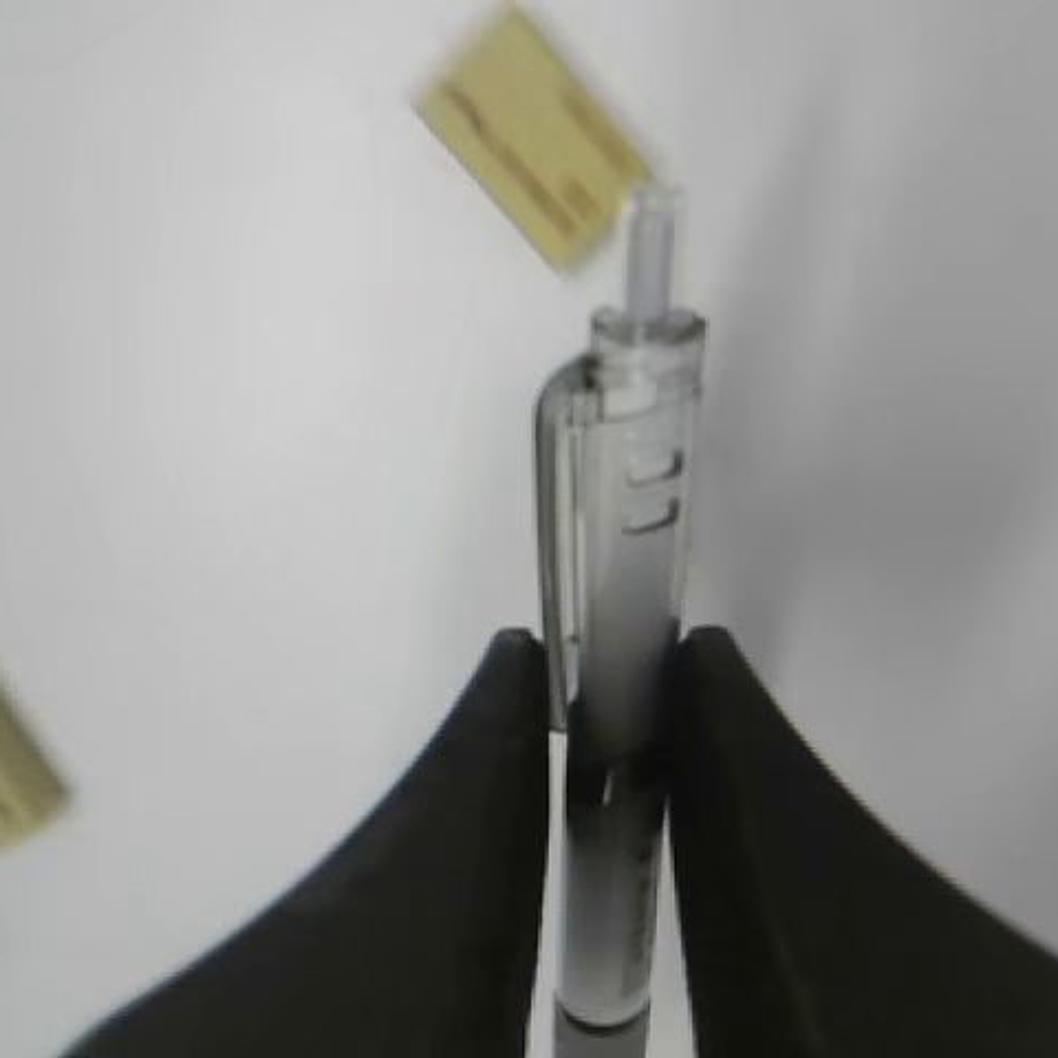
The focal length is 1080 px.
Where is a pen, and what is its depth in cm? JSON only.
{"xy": [627, 730], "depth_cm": 10.9}
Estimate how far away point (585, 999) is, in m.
0.125
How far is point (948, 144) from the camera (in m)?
0.171
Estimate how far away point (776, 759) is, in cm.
9.0
